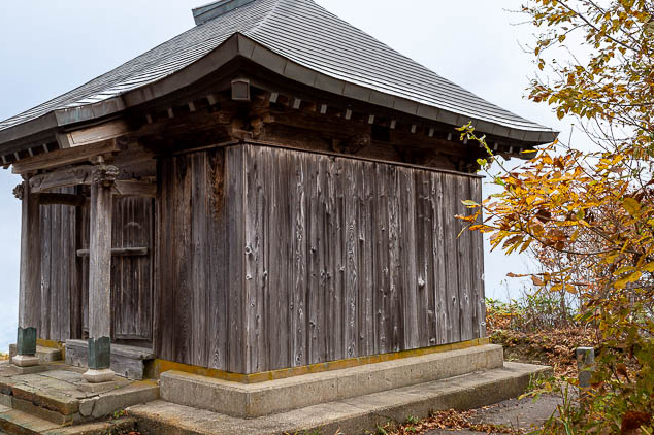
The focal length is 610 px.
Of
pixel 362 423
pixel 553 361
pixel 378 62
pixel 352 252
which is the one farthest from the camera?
pixel 553 361

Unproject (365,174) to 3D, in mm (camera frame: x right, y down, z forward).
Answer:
(461, -514, 7272)

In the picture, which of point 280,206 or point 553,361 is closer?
point 280,206

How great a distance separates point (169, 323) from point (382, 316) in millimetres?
2498

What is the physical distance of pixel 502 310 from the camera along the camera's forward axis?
14.5m

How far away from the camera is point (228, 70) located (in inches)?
209

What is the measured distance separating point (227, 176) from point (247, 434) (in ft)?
8.21

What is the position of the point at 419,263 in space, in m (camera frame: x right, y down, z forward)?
(1.19, 0.59, 7.88)

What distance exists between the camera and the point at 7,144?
7.46 meters

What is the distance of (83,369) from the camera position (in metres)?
7.62

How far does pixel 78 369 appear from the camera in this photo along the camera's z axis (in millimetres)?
7664

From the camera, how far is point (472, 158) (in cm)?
880

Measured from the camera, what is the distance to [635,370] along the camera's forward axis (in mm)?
4786

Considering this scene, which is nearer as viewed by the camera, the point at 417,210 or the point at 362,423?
the point at 362,423

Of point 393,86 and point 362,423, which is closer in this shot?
point 362,423

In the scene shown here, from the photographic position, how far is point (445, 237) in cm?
832

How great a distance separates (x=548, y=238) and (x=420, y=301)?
4.65m

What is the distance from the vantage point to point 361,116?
6.56 metres

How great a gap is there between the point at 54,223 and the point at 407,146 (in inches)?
206

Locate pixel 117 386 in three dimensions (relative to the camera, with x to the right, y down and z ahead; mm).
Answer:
(-2275, 1827, 6479)

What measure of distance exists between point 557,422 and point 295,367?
2.86 m

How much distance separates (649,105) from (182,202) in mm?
4596

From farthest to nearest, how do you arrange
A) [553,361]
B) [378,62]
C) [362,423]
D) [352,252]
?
[553,361] → [378,62] → [352,252] → [362,423]
